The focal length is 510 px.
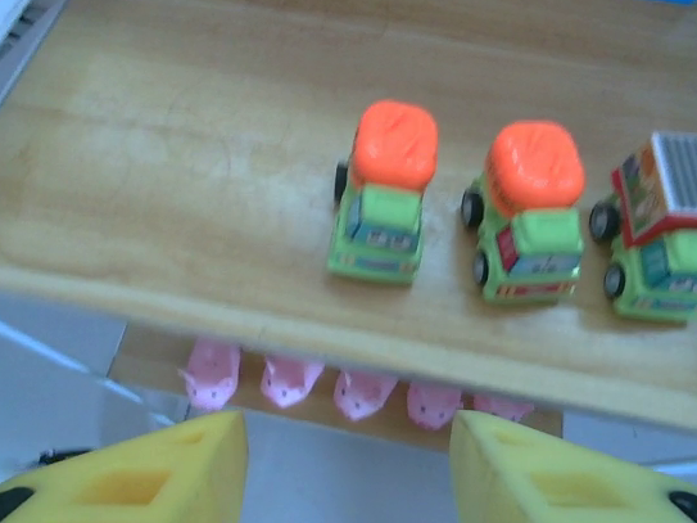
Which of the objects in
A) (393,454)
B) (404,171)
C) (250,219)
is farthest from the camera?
(393,454)

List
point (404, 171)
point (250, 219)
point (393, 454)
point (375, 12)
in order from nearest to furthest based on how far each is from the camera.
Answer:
point (404, 171) < point (250, 219) < point (375, 12) < point (393, 454)

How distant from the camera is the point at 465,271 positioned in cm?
17.1

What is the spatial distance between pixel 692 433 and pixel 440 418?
159mm

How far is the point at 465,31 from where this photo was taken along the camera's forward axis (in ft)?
0.72

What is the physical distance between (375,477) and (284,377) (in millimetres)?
206

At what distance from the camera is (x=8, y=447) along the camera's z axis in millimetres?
445

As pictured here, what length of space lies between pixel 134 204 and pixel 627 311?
0.554 feet

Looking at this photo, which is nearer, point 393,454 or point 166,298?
point 166,298

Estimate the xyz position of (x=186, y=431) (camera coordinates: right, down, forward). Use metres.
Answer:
(-0.026, 0.027, 0.081)

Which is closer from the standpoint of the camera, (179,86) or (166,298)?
(166,298)

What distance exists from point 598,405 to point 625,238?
0.05m

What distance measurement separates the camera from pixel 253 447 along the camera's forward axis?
45.6 centimetres

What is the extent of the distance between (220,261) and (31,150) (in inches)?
3.40

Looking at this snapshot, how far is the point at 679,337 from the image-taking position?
0.539 feet

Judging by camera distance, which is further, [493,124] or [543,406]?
[493,124]

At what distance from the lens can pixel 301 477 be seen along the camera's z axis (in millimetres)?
448

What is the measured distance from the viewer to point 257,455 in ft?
1.49

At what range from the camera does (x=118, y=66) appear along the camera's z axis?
0.665 feet

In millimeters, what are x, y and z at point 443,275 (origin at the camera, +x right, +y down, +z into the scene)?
(32, 5, 170)

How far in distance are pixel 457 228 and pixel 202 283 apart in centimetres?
8.9

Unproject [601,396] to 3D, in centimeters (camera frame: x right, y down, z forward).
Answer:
(7.8, 4.1, 15.5)

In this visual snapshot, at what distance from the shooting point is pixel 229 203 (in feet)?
0.58
